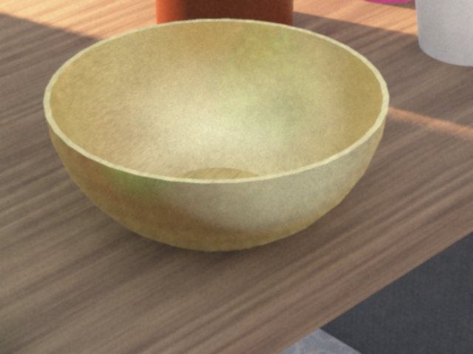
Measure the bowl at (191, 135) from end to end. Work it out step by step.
Actual span ≈ 16.1 cm
Edge pixels: (50, 135), (381, 135)
Span in pixels = 381 − 50 = 331 px
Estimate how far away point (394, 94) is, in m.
0.865
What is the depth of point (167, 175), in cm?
77.7
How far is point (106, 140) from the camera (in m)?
0.770
